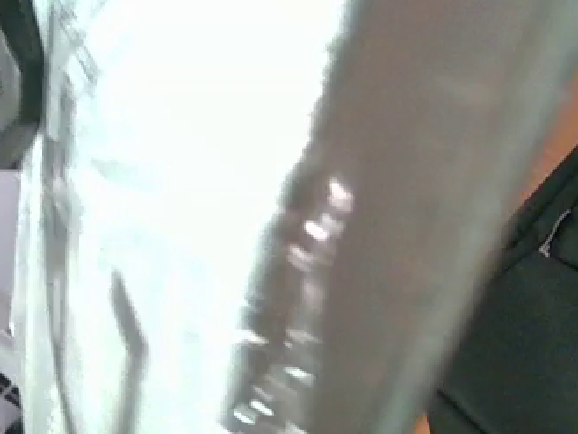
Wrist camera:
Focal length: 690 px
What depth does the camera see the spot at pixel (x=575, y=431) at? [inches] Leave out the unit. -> 13.6
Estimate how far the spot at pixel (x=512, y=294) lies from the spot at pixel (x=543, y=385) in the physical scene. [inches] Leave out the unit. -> 3.0
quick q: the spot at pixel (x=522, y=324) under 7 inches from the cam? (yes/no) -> No
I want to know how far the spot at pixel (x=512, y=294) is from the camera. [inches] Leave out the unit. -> 17.3
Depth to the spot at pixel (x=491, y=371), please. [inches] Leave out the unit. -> 16.0
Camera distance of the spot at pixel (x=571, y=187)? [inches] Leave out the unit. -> 18.2
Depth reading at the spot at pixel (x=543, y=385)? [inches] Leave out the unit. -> 14.8
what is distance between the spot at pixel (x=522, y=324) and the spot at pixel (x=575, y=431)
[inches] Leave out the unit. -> 3.2
